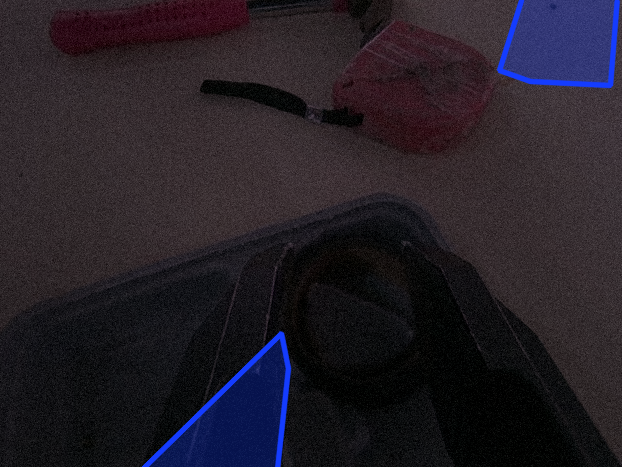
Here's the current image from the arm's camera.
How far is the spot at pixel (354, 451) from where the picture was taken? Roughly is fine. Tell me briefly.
Depth: 8 centimeters.
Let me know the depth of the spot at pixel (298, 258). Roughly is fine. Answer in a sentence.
It's about 11 centimeters away.
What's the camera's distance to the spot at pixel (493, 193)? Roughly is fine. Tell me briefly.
13 centimeters, roughly.
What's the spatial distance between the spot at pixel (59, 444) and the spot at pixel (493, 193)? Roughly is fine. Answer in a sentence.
I'd say 14 centimeters.
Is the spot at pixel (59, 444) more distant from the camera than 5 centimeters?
Yes.
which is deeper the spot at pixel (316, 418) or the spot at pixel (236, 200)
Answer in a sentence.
It's the spot at pixel (236, 200).
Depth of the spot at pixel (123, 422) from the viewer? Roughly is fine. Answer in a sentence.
I'd estimate 9 centimeters.
